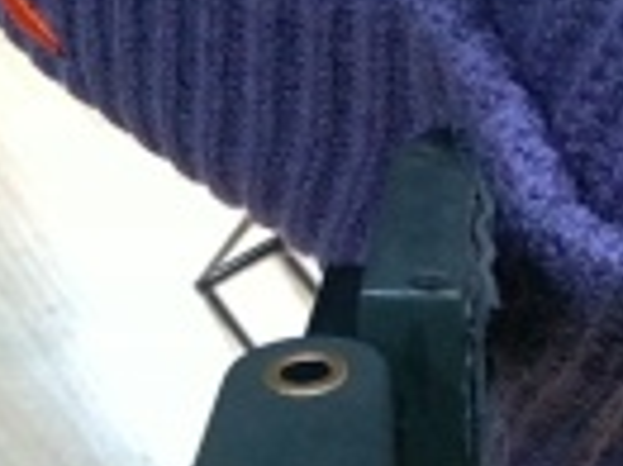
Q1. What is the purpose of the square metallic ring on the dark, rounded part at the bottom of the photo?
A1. The metallic ring on that part is round rather than square.

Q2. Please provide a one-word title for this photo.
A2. Knitwear

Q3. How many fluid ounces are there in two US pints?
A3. Two US pints are equal to 32 US fluid ounces.

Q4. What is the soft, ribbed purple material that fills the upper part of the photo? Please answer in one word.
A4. Fabric

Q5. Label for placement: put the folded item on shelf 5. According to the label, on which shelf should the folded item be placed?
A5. Shelf 5

Q6. What depth would a depth sensor at the camera report for the point at 615,339?
A6. 0.093 m

